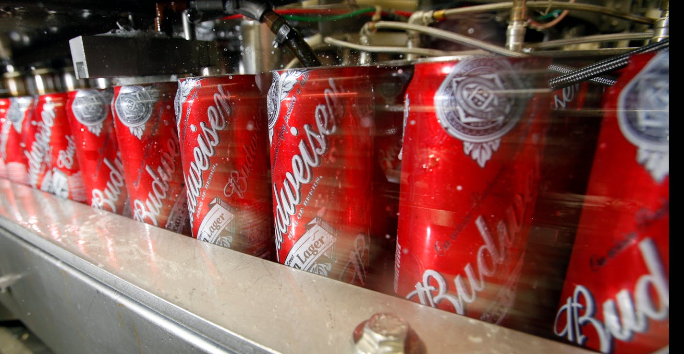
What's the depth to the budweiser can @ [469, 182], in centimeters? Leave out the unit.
17.2
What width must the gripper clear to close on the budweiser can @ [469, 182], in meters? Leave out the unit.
0.061
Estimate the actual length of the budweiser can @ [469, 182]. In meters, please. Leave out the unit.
0.116
